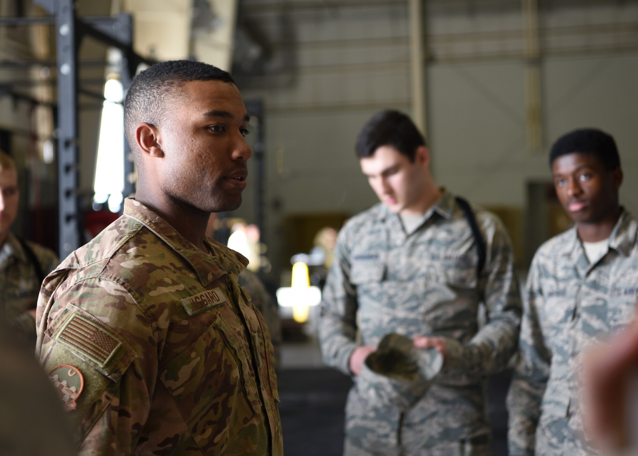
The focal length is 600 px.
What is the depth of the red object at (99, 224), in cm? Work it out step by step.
Edge pixels: (90, 235), (118, 212)
Physical size ≈ 23.5 cm
Size in pixels = √((118 − 90)² + (235 − 212)²) = 36 px
Depth = focal length × physical size ÷ size in pixels = 600 × 23.5 ÷ 36 = 391.7 cm
